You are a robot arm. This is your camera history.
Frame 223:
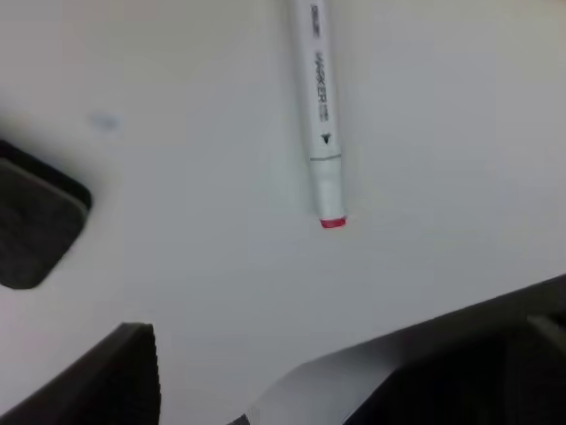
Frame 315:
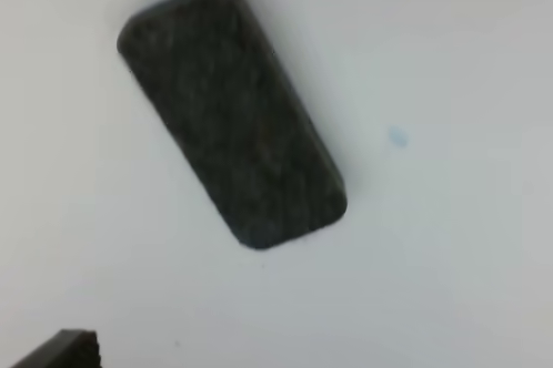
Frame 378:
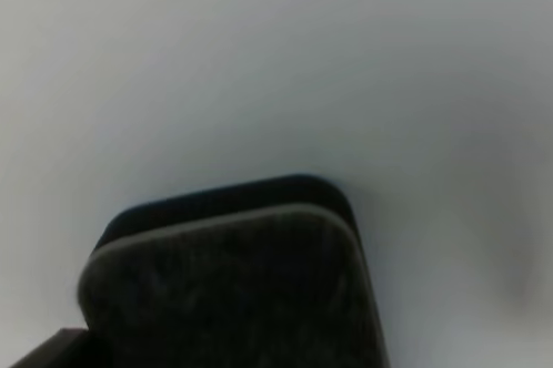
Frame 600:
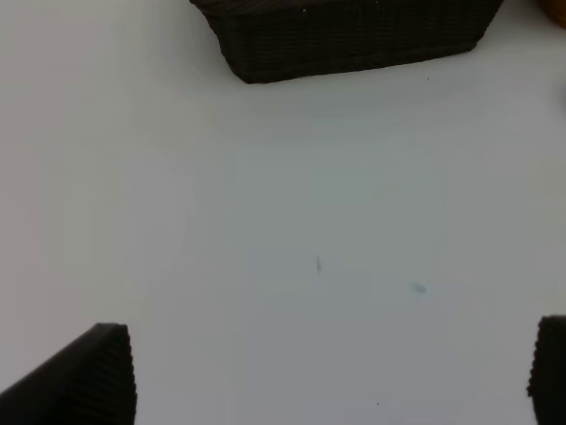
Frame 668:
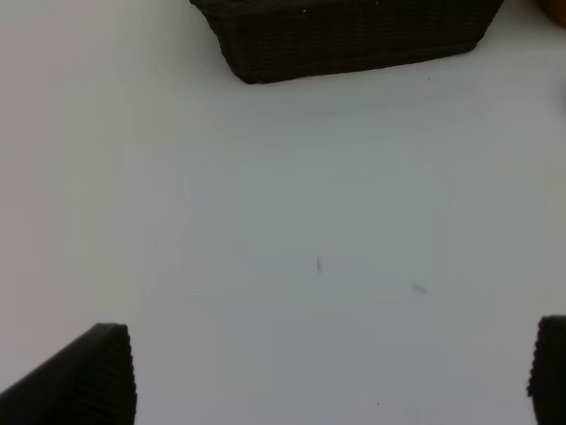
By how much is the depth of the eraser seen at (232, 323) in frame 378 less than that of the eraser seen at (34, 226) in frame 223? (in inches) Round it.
5
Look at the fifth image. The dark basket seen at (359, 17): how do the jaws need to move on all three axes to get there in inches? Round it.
1 to the right / 1 up / 16 forward
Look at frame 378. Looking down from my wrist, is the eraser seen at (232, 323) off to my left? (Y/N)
Y
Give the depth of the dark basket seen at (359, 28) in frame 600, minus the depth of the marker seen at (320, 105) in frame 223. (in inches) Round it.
9
